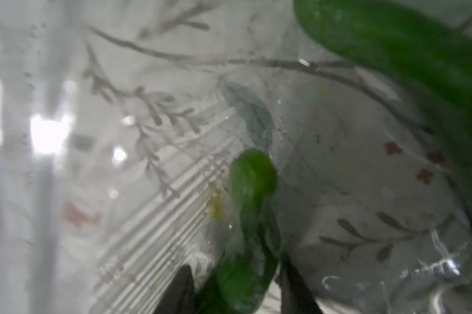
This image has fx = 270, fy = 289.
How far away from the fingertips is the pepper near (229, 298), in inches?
0.3
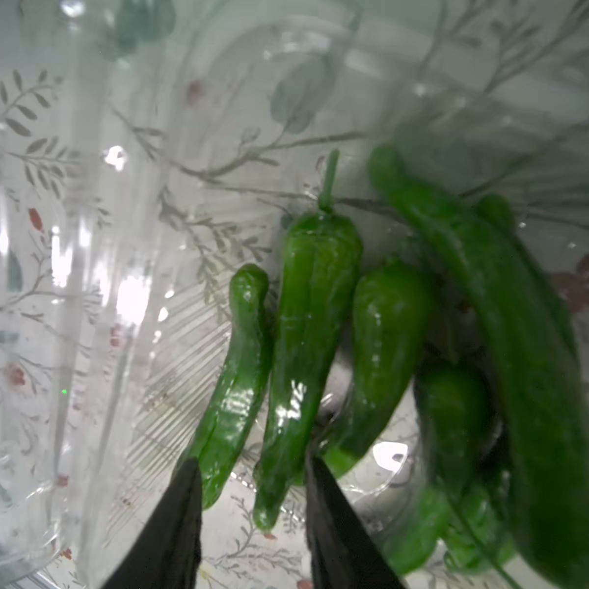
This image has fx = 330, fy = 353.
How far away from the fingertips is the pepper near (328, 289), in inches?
2.1
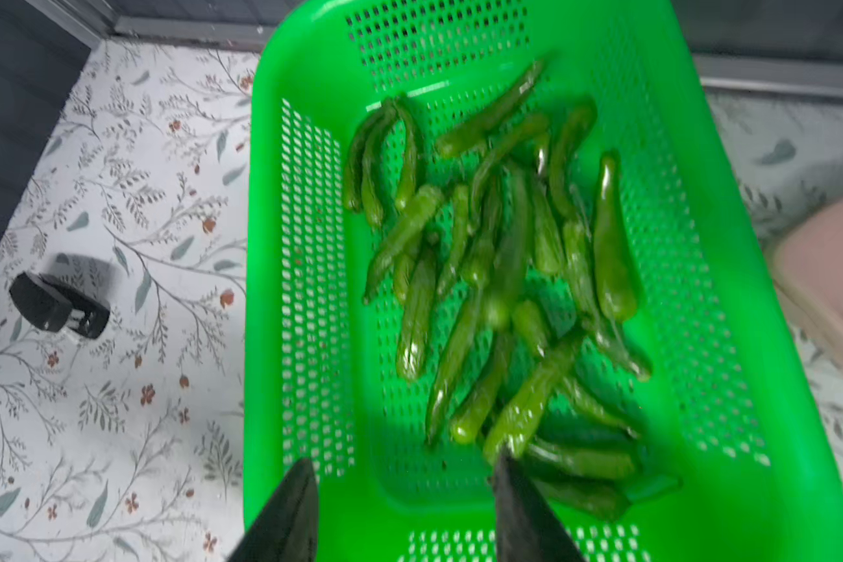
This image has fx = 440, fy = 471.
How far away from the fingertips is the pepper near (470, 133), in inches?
10.8
